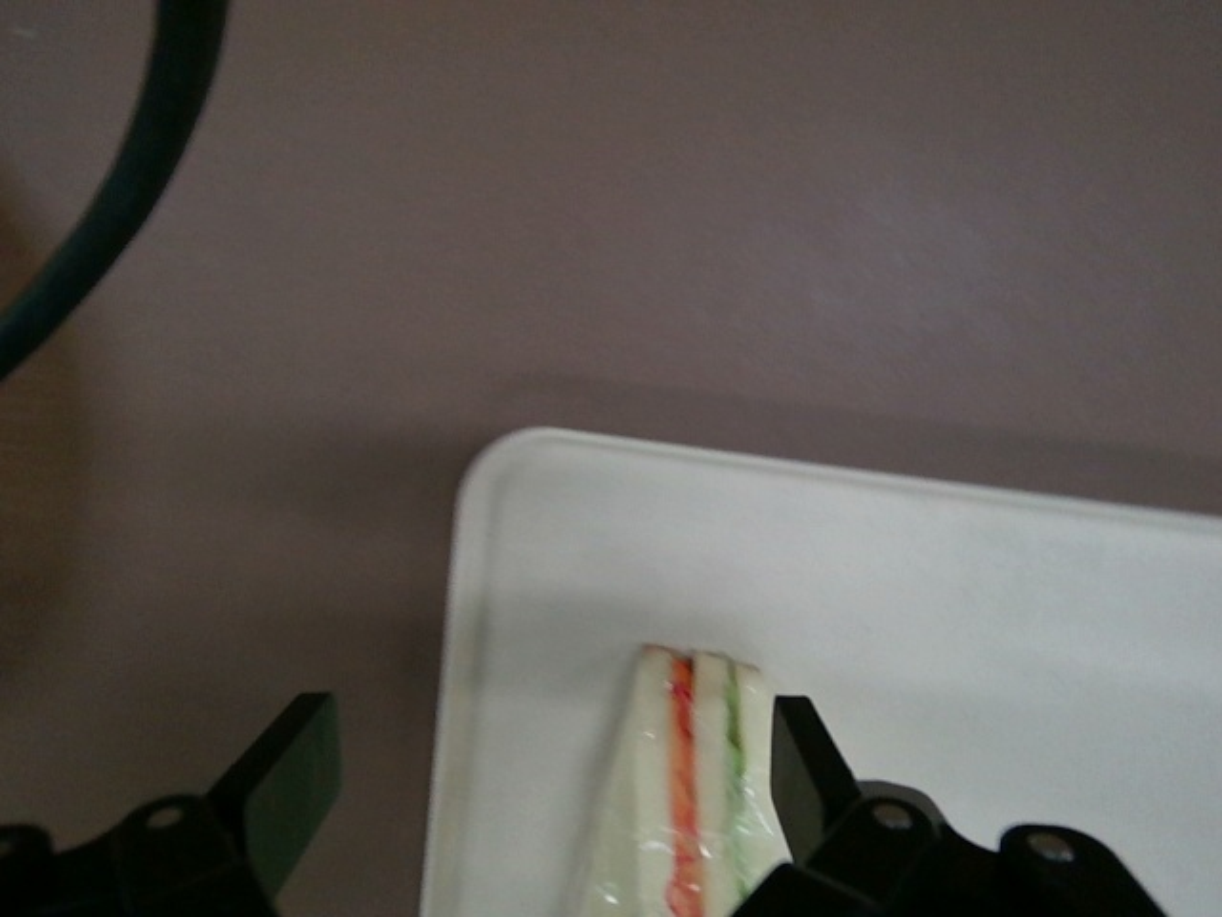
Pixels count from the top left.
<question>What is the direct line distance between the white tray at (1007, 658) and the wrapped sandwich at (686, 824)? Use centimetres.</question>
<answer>Roughly 13.5 cm</answer>
